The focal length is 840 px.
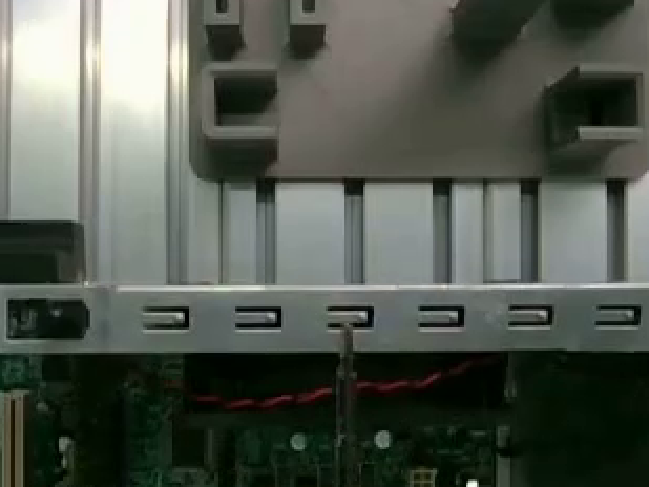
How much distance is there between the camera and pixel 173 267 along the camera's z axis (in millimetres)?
368

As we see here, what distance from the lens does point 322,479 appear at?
0.35m

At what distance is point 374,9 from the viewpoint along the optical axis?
377 mm

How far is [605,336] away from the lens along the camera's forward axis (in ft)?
0.67

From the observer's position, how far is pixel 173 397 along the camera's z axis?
350 mm

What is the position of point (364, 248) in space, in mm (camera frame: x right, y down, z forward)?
(18, 3, 374)

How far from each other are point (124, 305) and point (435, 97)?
8.59 inches

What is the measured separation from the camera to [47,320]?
0.20 meters

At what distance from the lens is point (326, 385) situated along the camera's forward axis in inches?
8.30

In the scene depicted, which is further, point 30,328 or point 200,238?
point 200,238

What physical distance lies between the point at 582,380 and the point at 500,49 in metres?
0.17

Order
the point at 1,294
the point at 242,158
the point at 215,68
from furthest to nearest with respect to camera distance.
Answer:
1. the point at 242,158
2. the point at 215,68
3. the point at 1,294

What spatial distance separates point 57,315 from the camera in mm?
197

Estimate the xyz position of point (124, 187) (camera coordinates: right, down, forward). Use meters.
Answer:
(-0.088, -0.024, 0.369)

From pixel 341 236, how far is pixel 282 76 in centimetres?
7.5

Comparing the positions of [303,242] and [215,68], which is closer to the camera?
[215,68]

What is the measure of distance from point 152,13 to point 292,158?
0.09 meters
